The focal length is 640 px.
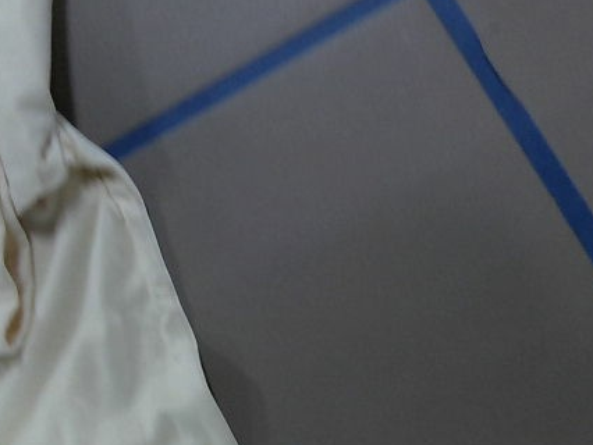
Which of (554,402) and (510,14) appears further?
(510,14)

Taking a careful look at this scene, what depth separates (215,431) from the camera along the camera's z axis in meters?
0.262

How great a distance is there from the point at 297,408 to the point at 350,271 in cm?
6.1

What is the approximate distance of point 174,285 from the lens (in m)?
0.279

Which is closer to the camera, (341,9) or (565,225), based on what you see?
(565,225)

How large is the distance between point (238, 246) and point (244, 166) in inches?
1.40

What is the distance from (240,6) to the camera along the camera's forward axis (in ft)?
0.954

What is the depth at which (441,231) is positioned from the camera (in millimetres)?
266

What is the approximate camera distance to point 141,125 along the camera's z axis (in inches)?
11.43

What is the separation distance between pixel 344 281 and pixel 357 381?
41 millimetres

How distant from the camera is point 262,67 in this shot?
28.6 centimetres

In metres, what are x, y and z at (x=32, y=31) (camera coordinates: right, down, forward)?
(-0.115, -0.084, 0.277)

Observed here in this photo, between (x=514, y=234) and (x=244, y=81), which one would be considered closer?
(x=514, y=234)

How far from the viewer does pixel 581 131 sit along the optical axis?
265 millimetres

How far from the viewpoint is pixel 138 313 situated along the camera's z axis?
0.274m

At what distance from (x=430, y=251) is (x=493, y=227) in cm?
2.6

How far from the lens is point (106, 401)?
0.270 meters

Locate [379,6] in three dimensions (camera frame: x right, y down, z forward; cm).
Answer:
(3.5, -9.3, 28.2)

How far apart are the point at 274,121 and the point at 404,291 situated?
9.1cm

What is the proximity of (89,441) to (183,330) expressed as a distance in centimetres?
6.3

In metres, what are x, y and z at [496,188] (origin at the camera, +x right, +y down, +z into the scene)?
(0.080, -0.014, 0.266)
